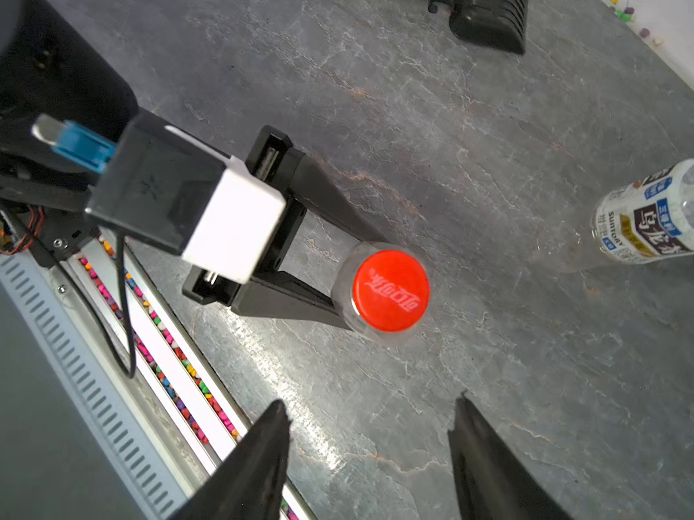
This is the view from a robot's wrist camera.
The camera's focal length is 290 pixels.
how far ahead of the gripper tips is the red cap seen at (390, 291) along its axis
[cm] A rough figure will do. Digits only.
3
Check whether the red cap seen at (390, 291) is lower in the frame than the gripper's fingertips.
no
